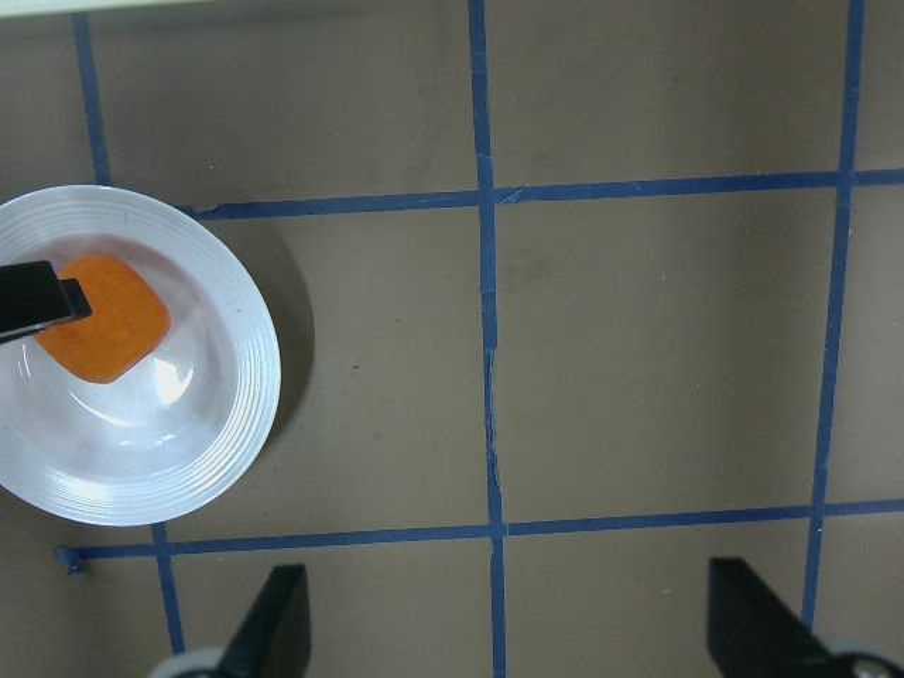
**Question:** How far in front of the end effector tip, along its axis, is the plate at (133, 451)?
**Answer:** 28.4 centimeters

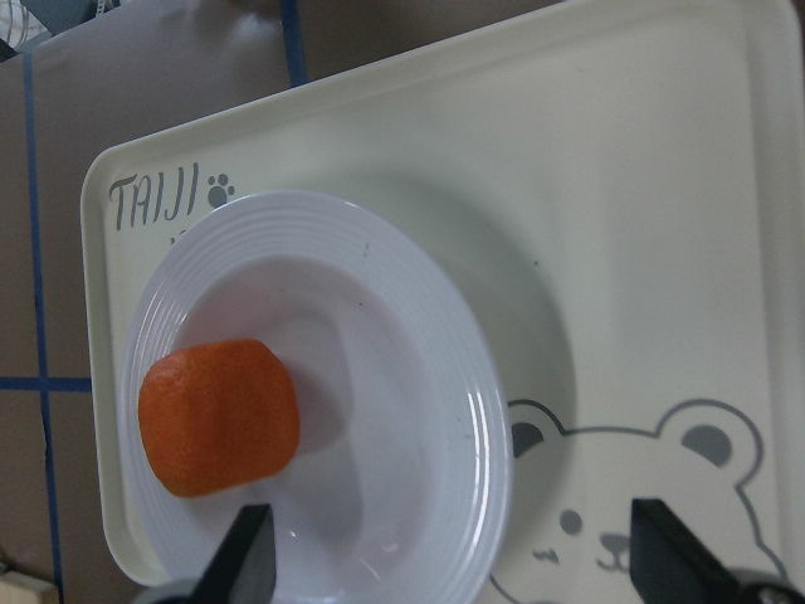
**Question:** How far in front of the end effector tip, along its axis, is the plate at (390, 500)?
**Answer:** 11.4 centimeters

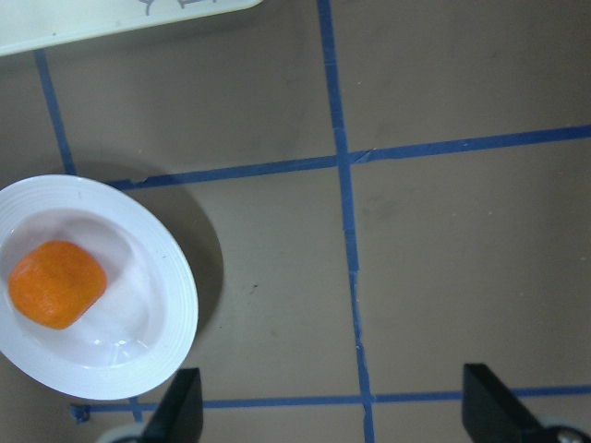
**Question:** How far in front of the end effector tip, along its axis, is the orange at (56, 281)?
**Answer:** 18.8 centimeters

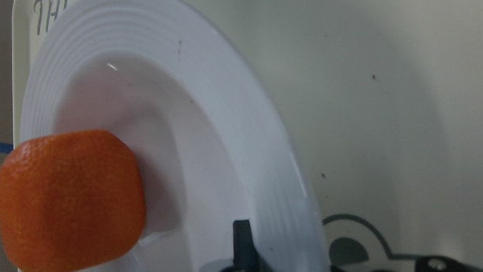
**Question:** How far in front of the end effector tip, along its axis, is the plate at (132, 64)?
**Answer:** 1.0 centimeters

